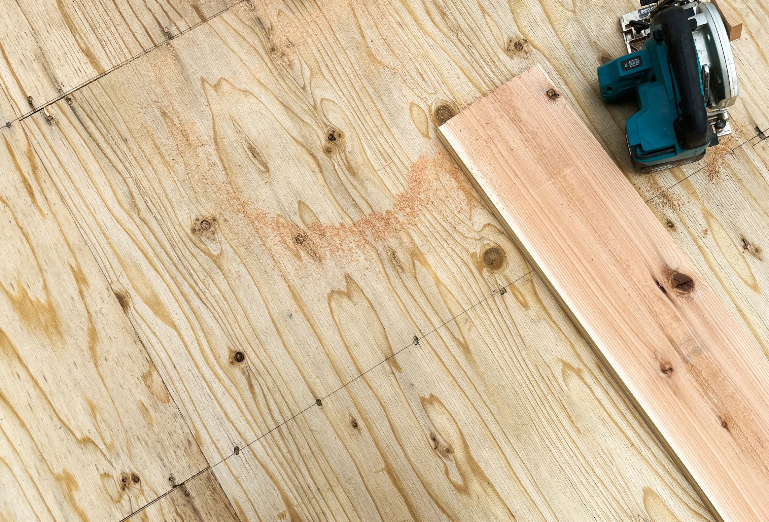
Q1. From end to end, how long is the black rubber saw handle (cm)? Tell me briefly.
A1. That's around 22.0 cm.

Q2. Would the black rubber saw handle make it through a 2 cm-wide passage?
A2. No

